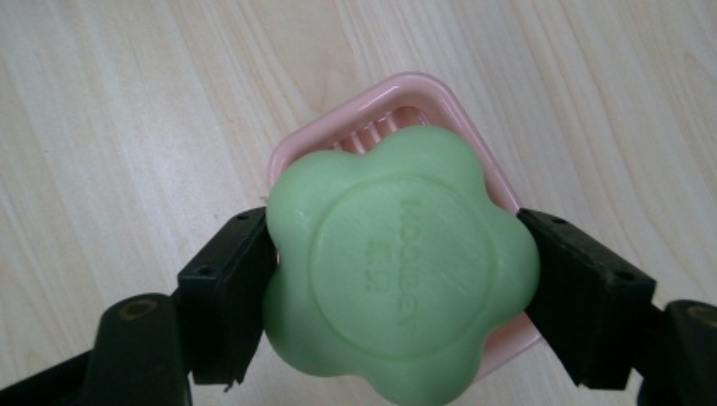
> Q: distance between the spot at [428, 153] and the spot at [594, 317]? (in mm)
Approximately 43 millimetres.
> From where the camera is, is the spot at [602, 78] the more distant one compared to the spot at [594, 317]? True or false?
True.
> The spot at [602, 78] and the spot at [210, 359]: distance? (in mm)
210 millimetres or so.
> Compare the depth of the spot at [545, 269] and the spot at [604, 153]. Which is farther?
Looks like the spot at [604, 153].
> what is distance of the spot at [36, 279] to the camera
(in mm)
Roughly 174 millimetres.
